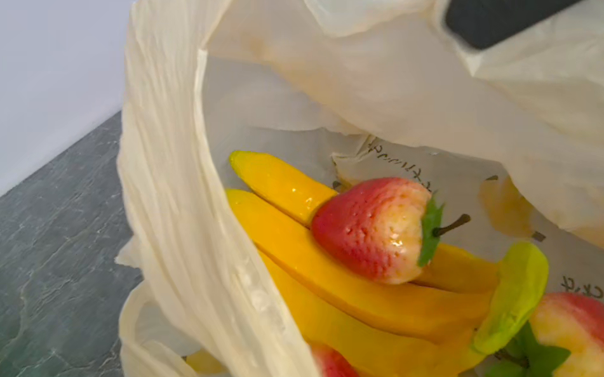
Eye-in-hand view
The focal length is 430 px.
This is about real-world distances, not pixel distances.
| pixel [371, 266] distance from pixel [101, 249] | 253 millimetres |
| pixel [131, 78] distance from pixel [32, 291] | 276 millimetres |
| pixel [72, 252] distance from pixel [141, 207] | 273 millimetres |
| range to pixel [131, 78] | 170 millimetres |
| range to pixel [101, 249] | 367 millimetres |
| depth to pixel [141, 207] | 149 millimetres |
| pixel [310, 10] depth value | 167 millimetres |
